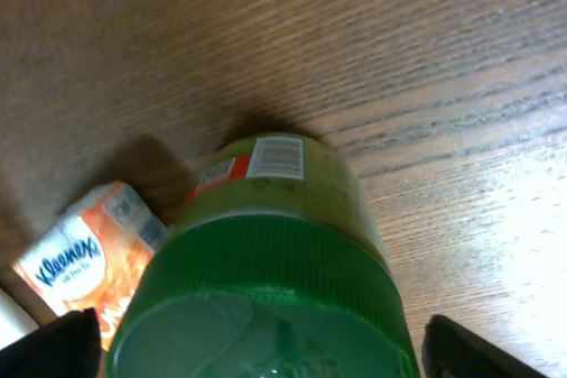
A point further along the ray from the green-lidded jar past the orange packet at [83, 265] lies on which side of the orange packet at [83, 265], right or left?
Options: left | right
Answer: left
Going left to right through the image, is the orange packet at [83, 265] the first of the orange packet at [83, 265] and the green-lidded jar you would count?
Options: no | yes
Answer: yes
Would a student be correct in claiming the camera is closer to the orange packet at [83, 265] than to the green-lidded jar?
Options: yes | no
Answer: no
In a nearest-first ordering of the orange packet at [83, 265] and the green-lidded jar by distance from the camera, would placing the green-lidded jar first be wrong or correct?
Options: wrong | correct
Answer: correct
